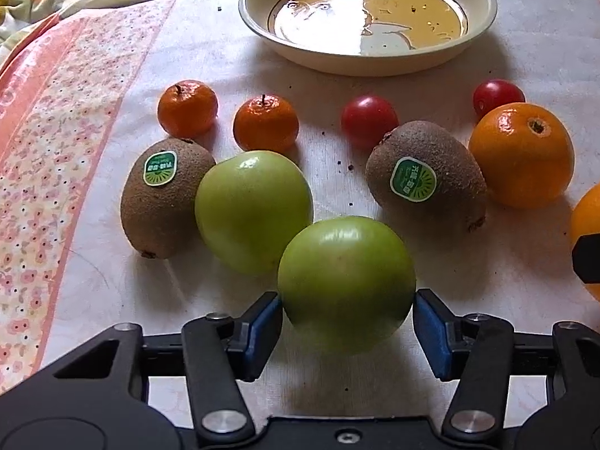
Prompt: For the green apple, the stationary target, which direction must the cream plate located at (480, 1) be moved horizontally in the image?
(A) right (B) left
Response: B

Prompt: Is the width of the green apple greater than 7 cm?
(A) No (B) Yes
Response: A

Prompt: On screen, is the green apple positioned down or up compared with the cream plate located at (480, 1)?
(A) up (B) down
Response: B

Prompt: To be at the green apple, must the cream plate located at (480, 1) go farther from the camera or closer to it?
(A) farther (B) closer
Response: B

